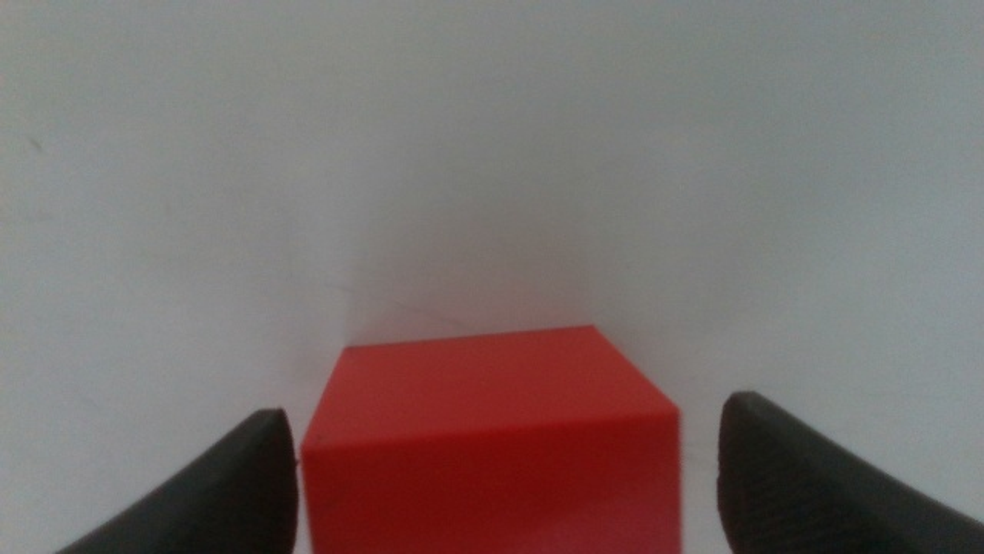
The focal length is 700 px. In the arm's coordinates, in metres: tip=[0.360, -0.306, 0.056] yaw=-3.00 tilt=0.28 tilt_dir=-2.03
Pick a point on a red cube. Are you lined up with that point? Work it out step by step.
Red cube: pixel (491, 447)
Spot straight below the gripper: (514, 458)
Error right in the picture ≈ -0.007 m
Error up in the picture ≈ 0.010 m
Picture right, in the arm's axes = (cos(yaw), sin(yaw)) = (cos(-3.00), sin(-3.00)) = (-0.990, -0.141)
Picture up, in the arm's axes = (-sin(yaw), cos(yaw)) = (0.141, -0.990)
Move = error right * picture right + error up * picture up = -0.007 * (-0.990, -0.141) + 0.010 * (0.141, -0.990) = (0.008, -0.009) m
Goal = tip + move = (0.360, -0.306) + (0.008, -0.009) = (0.368, -0.315) m
Distance to move = sqrt(0.008^2 + (-0.009)^2) = 0.012 m
Lined up (within 0.02 m)? 0.012 < 0.02, so yes
